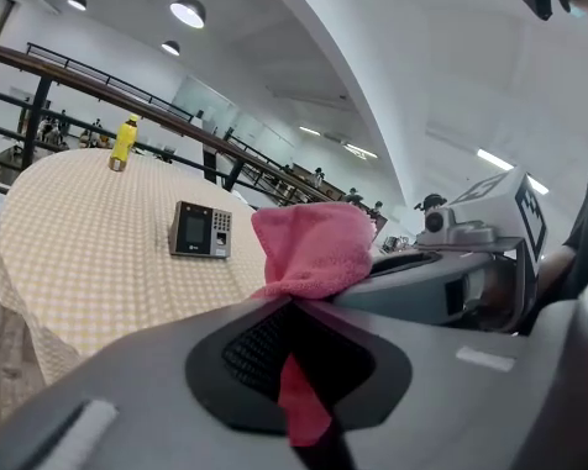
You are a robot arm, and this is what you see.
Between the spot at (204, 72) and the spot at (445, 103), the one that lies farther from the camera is the spot at (204, 72).
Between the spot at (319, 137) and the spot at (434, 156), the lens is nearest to the spot at (434, 156).
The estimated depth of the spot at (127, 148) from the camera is 0.49 m.
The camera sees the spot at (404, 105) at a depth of 2.34 m.
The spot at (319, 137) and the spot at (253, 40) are 3.98 m apart.
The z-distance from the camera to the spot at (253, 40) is 3.24 m.
